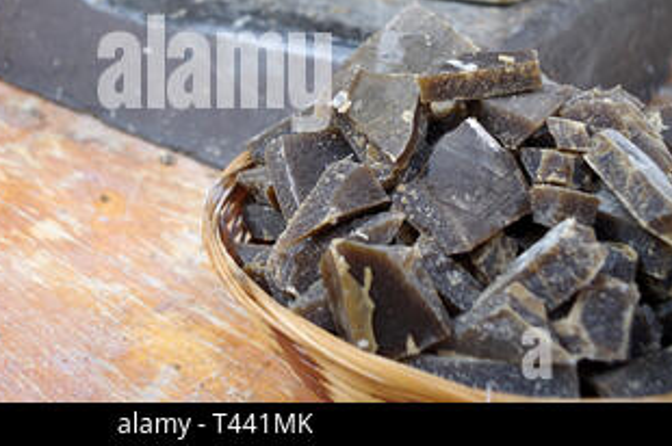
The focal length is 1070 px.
> How far is the brown wax fragment at pixel x=501, y=375 from me, looking through this camera? [centimetres]
Approx. 46.3 cm
> how far away is the spot at pixel x=24, y=312 from the camera in this shot
[centimetres]
Approx. 59.8 cm
> How far off is the spot at pixel x=239, y=185 from whoever took this picture? [centimetres]
Approx. 59.4 cm
> Let me know the depth of the spot at pixel x=519, y=107. [centimetres]
Approx. 54.5 cm
> For the log: distance between the spot at pixel x=363, y=176 and the brown wax fragment at pixel x=501, y=375? [centimetres]
Approx. 11.5 cm
> In this picture, how far from the camera is the spot at pixel x=363, y=176? [centimetres]
Approx. 52.6 cm
